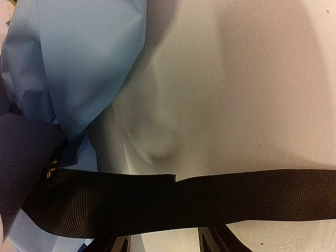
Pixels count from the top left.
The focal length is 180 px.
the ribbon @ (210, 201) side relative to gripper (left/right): right
